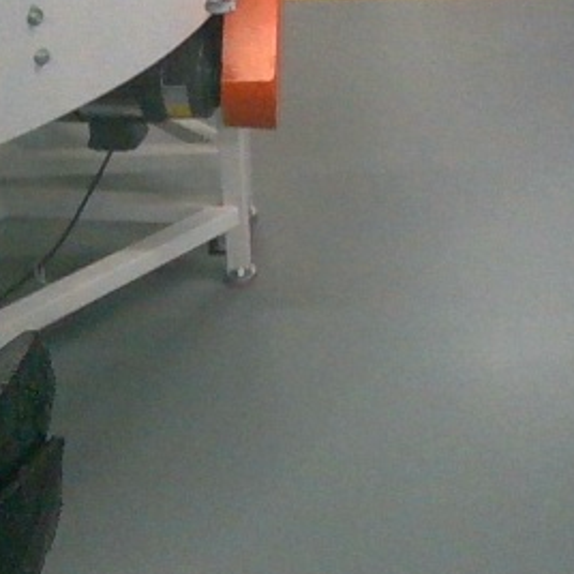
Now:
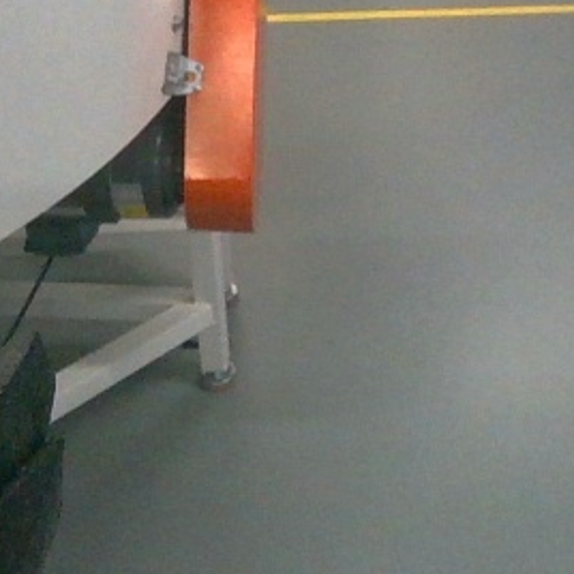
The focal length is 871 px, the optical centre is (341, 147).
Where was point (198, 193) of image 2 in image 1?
[233, 93]
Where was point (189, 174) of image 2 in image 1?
[226, 78]
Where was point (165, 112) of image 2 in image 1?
[206, 28]
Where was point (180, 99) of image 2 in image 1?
[219, 17]
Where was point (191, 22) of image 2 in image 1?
out of view
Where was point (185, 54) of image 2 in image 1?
out of view
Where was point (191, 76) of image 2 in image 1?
out of view
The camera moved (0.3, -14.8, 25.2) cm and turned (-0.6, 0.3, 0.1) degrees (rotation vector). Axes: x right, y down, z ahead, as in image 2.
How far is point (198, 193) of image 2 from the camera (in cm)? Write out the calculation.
Same point in image 1: (233, 93)
Lens distortion: small
With the camera's turn undone = (233, 93) rotated by (0.6, -0.3, -0.1) degrees = (228, 84)
Disparity in y = 84 - 193 = -109 px
Pixels from centre = 84 - 147 = -63 px
Depth = (focal length * move down - pixels from centre * move ahead) / disparity = (871 * (-14.8) - (-63) * 25.2) / (-109) = (-12890.8 - (-1587.6)) / (-109) = -11303.2 / (-109) = 103.7 cm
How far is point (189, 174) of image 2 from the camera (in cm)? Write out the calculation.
Same point in image 1: (226, 78)
Lens distortion: small
With the camera's turn undone = (226, 78) rotated by (0.6, -0.3, -0.1) degrees = (221, 69)
Disparity in y = 69 - 174 = -105 px
Pixels from centre = 69 - 147 = -78 px
Depth = (focal length * move down - pixels from centre * move ahead) / disparity = (871 * (-14.8) - (-78) * 25.2) / (-105) = (-12890.8 - (-1965.6)) / (-105) = -10925.2 / (-105) = 104.0 cm
